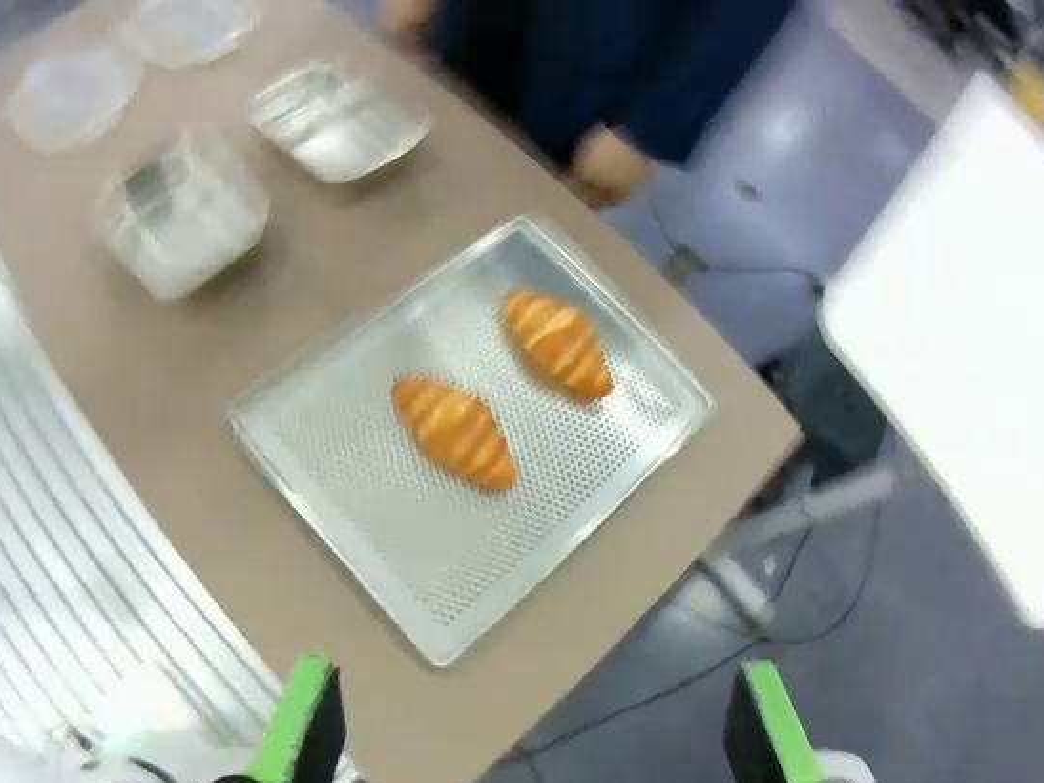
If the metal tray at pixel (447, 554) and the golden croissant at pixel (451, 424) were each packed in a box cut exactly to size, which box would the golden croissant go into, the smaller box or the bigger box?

The smaller box.

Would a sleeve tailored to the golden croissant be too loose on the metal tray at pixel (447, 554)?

No.

